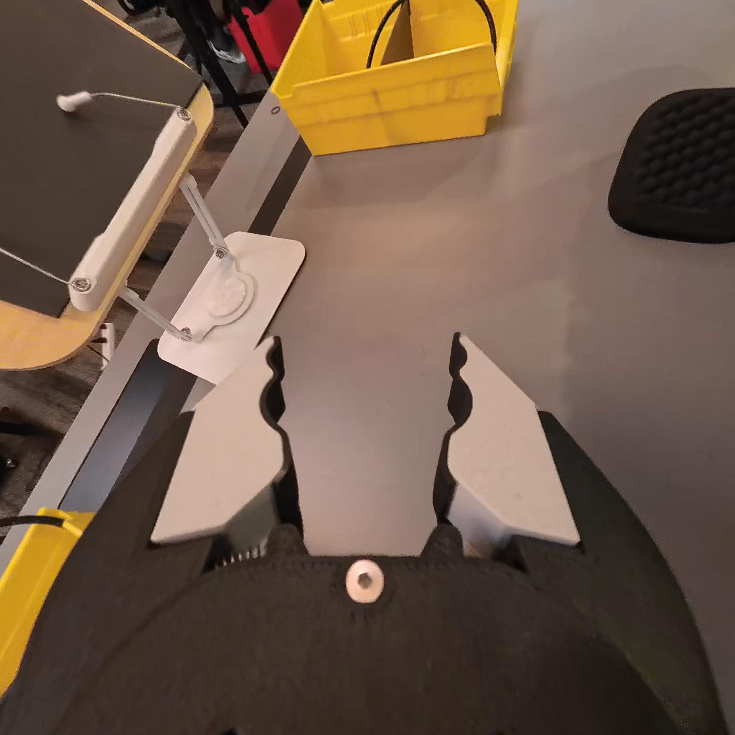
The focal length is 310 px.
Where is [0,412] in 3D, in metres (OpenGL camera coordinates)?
(-1.929, -0.234, -1.621)

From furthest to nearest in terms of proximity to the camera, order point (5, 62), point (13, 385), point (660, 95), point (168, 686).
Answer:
point (13, 385), point (660, 95), point (5, 62), point (168, 686)

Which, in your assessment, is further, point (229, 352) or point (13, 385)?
point (13, 385)

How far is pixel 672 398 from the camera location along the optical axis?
9.94 inches

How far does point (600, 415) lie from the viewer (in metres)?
0.26

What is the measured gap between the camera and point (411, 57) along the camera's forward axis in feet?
1.59

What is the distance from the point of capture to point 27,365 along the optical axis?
0.23 m

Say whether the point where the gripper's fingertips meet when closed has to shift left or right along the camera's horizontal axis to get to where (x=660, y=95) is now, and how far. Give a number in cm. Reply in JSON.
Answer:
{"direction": "right", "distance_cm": 33.7}

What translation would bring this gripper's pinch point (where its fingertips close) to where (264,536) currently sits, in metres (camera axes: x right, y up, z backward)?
(-0.023, -0.054, 0.082)

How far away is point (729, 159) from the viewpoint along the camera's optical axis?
0.940 feet

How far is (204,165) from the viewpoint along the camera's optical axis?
1.95m

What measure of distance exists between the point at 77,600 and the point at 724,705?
0.35 m

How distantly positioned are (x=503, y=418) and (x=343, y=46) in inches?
27.20

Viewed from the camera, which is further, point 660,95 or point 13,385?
point 13,385

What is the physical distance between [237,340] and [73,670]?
39.3 cm

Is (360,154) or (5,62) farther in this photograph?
(360,154)

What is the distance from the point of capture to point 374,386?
332 millimetres

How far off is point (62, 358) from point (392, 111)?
456 mm

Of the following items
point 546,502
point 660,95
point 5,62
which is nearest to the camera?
point 546,502

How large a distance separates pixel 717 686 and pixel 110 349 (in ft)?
5.84

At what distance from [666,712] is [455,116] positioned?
0.51 meters

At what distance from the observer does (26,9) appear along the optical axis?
26.4cm

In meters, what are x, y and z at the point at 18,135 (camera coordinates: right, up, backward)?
(-0.281, 0.187, -0.248)

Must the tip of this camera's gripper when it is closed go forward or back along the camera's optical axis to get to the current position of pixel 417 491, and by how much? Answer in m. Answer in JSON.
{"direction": "forward", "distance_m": 0.132}

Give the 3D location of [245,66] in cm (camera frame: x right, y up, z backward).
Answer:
(-90.3, 222.3, -227.6)

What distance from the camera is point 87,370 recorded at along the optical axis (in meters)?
1.56

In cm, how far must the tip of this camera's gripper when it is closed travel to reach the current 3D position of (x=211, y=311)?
35.8
